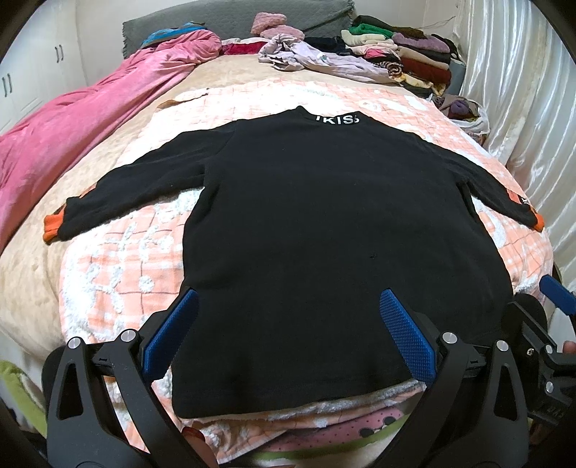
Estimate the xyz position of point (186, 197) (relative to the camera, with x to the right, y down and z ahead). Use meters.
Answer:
(-0.125, -0.039, 0.253)

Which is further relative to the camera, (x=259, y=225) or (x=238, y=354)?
(x=259, y=225)

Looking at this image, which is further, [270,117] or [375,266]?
[270,117]

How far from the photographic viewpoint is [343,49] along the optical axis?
1326 millimetres

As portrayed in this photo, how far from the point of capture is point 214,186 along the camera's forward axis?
0.237 meters

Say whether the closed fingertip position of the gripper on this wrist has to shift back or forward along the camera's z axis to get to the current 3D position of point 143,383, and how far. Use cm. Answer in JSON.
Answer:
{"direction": "back", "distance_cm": 8.8}

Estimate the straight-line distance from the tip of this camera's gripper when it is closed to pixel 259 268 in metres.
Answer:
0.066

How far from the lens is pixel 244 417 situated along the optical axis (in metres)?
0.128

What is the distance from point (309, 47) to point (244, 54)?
2.095 ft

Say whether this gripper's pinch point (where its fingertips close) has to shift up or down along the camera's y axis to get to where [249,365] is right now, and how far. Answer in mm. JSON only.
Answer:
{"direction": "down", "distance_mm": 71}

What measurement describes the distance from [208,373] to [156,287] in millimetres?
97

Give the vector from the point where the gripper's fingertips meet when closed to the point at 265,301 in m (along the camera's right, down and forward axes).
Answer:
(-0.018, 0.026, 0.047)

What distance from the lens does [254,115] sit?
0.419m

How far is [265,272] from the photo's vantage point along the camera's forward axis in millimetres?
191

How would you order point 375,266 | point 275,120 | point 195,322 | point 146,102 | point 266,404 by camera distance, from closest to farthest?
point 266,404
point 195,322
point 375,266
point 275,120
point 146,102

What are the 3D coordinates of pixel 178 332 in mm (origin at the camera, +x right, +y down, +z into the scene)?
(-50, 47, 84)

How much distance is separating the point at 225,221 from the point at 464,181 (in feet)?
1.233

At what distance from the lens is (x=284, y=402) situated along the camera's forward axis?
0.432ft

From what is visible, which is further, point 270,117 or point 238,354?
point 270,117

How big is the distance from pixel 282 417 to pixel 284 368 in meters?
0.046

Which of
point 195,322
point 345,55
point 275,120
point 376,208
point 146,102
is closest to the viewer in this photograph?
point 195,322

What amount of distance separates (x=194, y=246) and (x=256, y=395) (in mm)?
142

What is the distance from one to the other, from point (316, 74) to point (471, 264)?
872mm

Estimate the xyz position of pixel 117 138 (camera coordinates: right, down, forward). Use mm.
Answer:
(-434, -232, 405)

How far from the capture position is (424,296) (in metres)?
0.186

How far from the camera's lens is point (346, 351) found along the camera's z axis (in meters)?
0.157

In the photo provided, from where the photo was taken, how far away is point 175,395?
0.403ft
